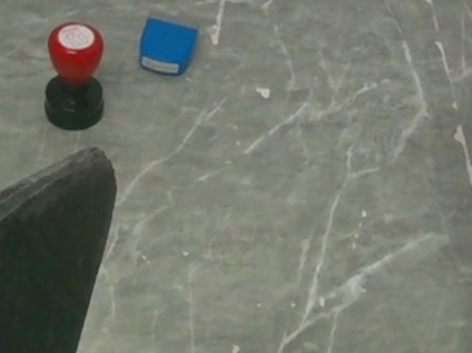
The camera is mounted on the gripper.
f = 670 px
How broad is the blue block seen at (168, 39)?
Just about 4.2 cm.
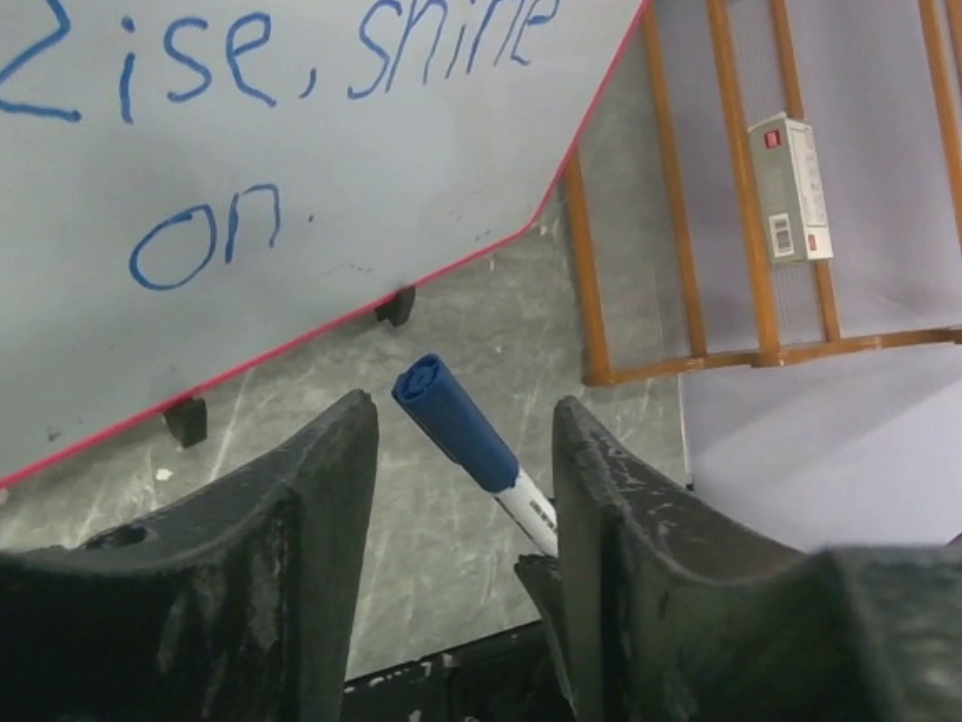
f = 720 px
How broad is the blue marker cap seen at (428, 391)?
Just about 1.2 cm.
